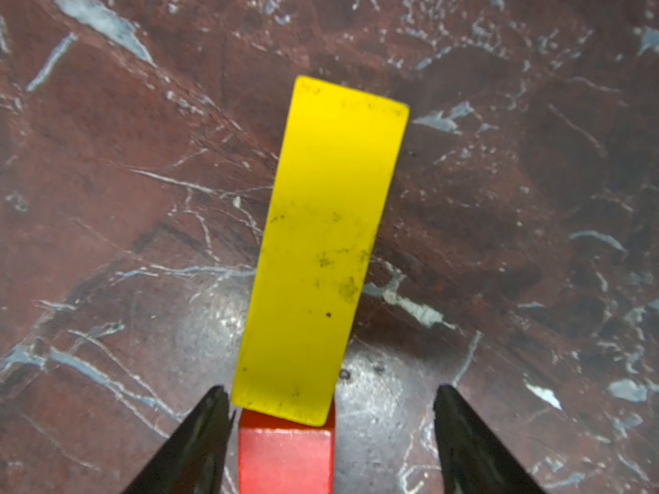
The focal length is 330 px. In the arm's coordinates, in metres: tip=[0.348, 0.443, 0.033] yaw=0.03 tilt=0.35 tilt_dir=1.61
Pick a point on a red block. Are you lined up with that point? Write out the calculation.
Red block: pixel (286, 452)
Spot straight below the gripper: (332, 399)
Gap right in the image ≈ -0.014 m
Gap up in the image ≈ -0.017 m
Image right, in the arm's axes = (cos(yaw), sin(yaw)) = (cos(0.03), sin(0.03)) = (1.000, 0.030)
Image up, in the arm's axes = (-sin(yaw), cos(yaw)) = (-0.030, 1.000)
Move = gap right × image right + gap up × image up = -0.014 × (1.000, 0.030) + (-0.017) × (-0.030, 1.000) = (-0.013, -0.017) m
New position = tip + move = (0.348, 0.443) + (-0.013, -0.017) = (0.335, 0.426) m
Distance to move = √((-0.013)² + (-0.017)²) = 0.021 m
Lined up (within 0.02 m)? 0.021 ≥ 0.02, so no
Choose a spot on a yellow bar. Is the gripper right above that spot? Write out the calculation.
Yellow bar: pixel (345, 126)
Spot straight below the gripper: (332, 399)
Gap right in the image ≈ 0.002 m
Gap up in the image ≈ 0.073 m
Image right, in the arm's axes = (cos(yaw), sin(yaw)) = (cos(0.03), sin(0.03)) = (1.000, 0.030)
Image up, in the arm's axes = (-sin(yaw), cos(yaw)) = (-0.030, 1.000)
Move = gap right × image right + gap up × image up = 0.002 × (1.000, 0.030) + 0.073 × (-0.030, 1.000) = (0.000, 0.073) m
New position = tip + move = (0.348, 0.443) + (0.000, 0.073) = (0.348, 0.516) m
Distance to move = √(0.000² + 0.073²) = 0.073 m
Lined up (within 0.02 m)? 0.073 ≥ 0.02, so no
